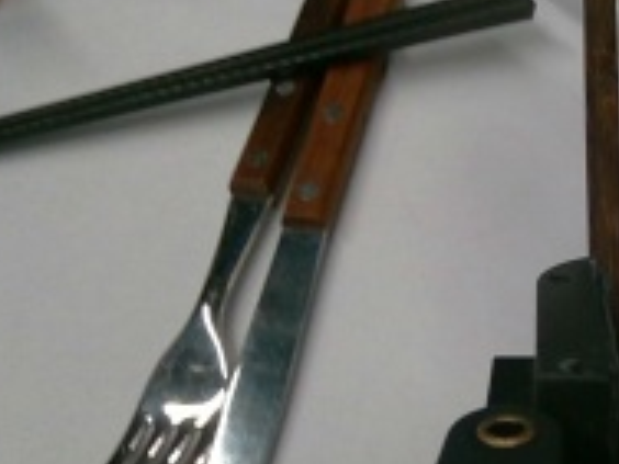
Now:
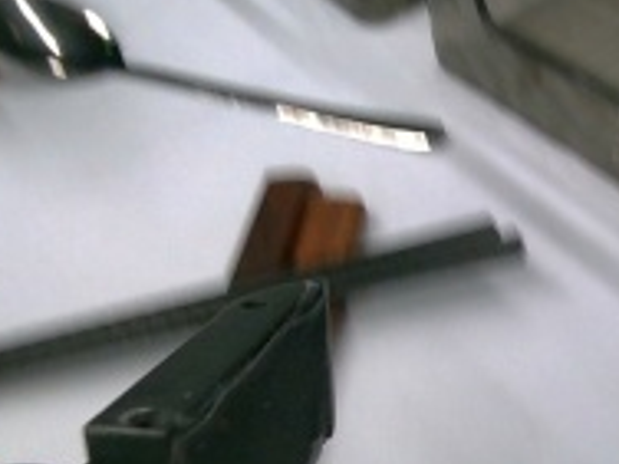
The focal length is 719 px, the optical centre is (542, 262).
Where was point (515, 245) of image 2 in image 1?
[526, 0]
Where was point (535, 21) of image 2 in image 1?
out of view
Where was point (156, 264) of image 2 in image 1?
[232, 37]
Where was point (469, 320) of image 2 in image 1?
[488, 77]
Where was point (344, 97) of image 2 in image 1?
out of view
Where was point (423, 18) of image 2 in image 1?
out of view
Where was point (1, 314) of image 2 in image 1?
[113, 75]
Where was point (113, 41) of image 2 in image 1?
out of view
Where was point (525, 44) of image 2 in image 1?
out of view
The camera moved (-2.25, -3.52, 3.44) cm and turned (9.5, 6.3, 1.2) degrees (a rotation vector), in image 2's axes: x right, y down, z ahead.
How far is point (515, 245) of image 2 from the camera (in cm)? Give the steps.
In image 1: (526, 0)
Lens distortion: small
Without the rotation = (526, 0) rotated by (-9.5, -6.3, -1.2) degrees = (445, 128)
Parallax in y = 128 - 245 = -117 px
Pixels from centre = 128 - 262 = -134 px
Depth = (focal length × move down - pixels from centre × move ahead) / parallax = (719 × (-3.52) - (-134) × 3.44) / (-117) = (-2530.88 - (-460.96)) / (-117) = -2069.92 / (-117) = 17.7 cm
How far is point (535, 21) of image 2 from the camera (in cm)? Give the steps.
In image 1: out of view, so can't triangulate
Depth ≈ 27.5 cm
